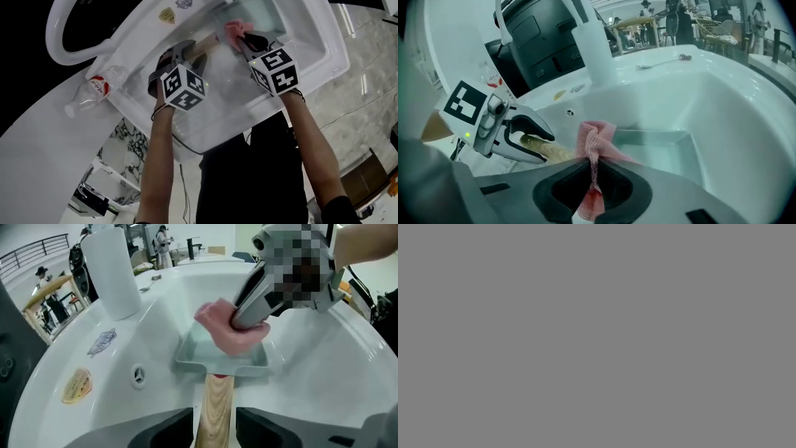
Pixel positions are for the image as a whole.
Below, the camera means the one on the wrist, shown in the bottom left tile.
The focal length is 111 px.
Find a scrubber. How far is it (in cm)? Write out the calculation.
Position in the image: (226, 323)
Endpoints: (196, 311), (256, 344)
Apparent size = √((256 - 196)² + (344 - 311)²) = 68 px
Actual size ≈ 9.3 cm
Distance = focal length · actual size / apparent size = 111 · 9.3 / 68 = 15.2 cm
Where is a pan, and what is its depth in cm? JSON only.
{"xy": [193, 358], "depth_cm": 23.7}
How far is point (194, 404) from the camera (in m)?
0.192
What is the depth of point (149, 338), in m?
0.140
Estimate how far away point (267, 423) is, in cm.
6.0
